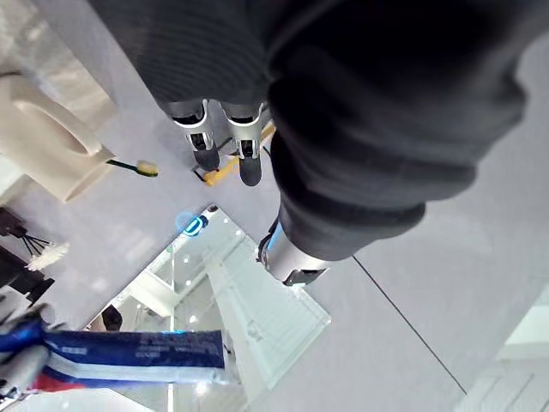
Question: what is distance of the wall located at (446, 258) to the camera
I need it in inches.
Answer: approximately 36.8 inches

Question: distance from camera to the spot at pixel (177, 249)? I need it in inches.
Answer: approximately 27.4 inches

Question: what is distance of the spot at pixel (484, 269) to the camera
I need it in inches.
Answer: approximately 40.1 inches

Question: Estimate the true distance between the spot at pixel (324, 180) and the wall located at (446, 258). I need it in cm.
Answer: approximately 105.5 centimetres

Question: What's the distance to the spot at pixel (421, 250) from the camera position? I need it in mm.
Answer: approximately 888 millimetres

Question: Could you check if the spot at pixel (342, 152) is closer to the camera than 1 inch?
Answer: no

